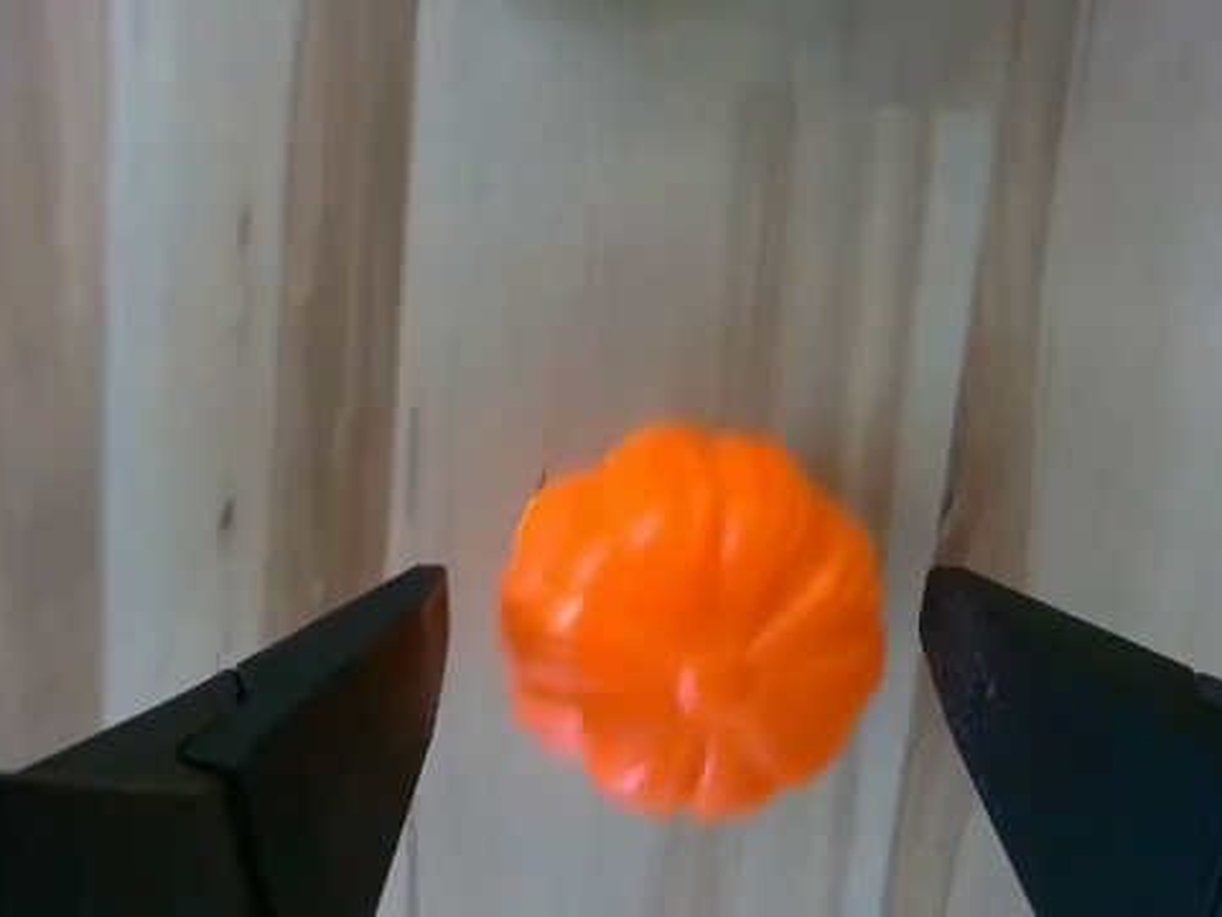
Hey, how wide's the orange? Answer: Roughly 5.0 centimeters.
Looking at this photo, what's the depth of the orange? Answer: Roughly 10.0 centimeters.
